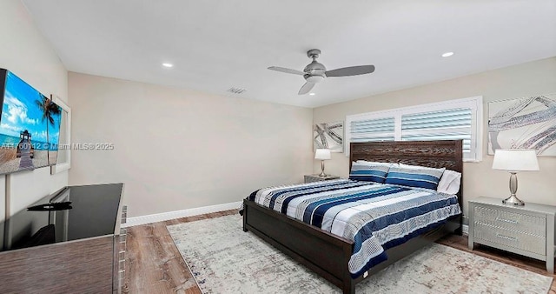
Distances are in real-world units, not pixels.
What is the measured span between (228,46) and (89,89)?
8.31ft

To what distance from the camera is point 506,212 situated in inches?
111

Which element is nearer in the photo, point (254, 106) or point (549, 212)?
point (549, 212)

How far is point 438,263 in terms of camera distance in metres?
2.69

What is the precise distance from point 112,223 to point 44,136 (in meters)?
1.26

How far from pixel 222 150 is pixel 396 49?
3526 millimetres

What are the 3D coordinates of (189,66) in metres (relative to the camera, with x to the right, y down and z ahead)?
(-1.21, -1.10, 3.26)

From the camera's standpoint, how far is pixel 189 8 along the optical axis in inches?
75.7

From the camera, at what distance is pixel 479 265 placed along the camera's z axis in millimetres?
2668

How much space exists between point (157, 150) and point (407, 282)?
405 cm

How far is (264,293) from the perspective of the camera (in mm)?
2172

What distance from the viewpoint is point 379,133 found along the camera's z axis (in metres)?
4.79

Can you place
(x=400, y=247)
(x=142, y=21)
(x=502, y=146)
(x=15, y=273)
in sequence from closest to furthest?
(x=15, y=273) < (x=142, y=21) < (x=400, y=247) < (x=502, y=146)

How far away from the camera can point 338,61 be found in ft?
9.91

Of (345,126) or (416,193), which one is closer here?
(416,193)

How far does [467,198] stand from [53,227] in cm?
476

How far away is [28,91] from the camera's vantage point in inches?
67.7

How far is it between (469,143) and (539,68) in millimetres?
1171

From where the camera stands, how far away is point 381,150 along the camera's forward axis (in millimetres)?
4676

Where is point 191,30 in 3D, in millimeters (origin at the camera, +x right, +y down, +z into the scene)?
(-830, -1113, 2285)

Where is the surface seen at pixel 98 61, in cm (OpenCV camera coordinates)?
(-232, -111, 308)

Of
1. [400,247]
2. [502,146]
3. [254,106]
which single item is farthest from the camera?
[254,106]

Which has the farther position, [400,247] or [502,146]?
[502,146]
